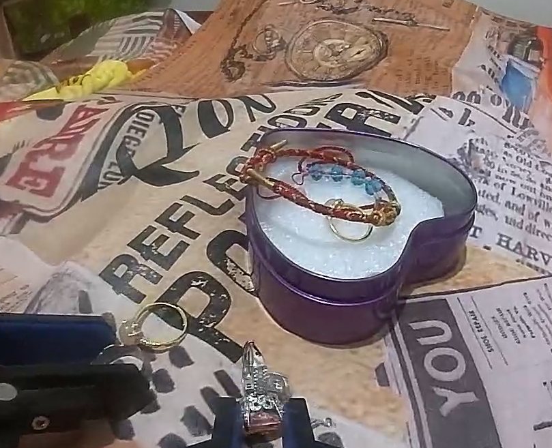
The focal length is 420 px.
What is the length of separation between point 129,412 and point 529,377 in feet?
0.47

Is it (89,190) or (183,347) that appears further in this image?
(89,190)

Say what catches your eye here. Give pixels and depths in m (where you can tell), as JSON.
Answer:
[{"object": "crystal ring", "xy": [265, 393]}, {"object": "purple heart-shaped tin", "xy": [336, 309], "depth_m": 0.139}, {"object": "pale stone", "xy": [130, 326], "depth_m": 0.146}, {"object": "red bracelet", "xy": [309, 185]}]

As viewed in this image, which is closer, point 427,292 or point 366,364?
point 366,364

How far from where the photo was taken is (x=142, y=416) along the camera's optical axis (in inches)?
4.62

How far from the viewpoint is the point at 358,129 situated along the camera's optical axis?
0.25 m

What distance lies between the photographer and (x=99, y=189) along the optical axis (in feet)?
0.84

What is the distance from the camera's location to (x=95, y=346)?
133 mm

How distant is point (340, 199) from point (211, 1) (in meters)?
1.66

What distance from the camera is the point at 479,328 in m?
0.15

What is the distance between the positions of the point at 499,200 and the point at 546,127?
0.31 meters

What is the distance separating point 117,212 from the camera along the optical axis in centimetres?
20.1

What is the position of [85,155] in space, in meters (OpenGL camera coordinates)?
(-0.127, 0.051, -0.266)

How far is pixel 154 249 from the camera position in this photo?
0.573ft

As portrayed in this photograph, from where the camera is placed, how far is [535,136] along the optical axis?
0.35 metres

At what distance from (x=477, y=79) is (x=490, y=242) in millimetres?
317

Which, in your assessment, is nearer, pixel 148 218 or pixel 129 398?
pixel 129 398

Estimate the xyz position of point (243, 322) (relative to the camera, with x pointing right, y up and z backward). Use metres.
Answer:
(-0.012, -0.038, -0.158)
